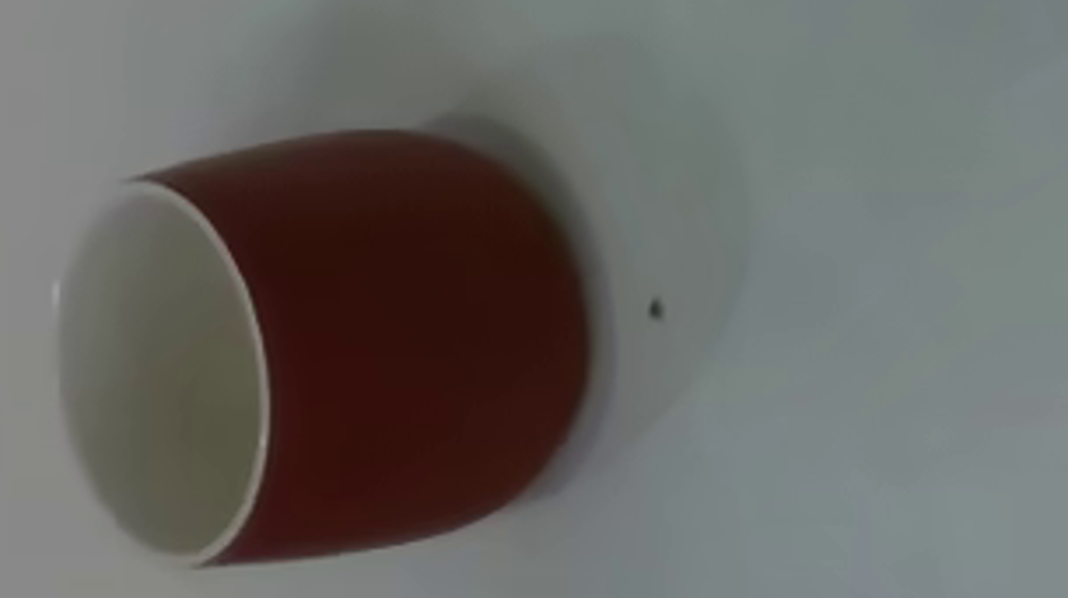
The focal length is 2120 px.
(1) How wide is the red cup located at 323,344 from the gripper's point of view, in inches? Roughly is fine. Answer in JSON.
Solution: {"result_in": 4}
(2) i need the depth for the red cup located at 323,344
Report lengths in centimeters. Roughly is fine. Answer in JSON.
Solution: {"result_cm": 42}
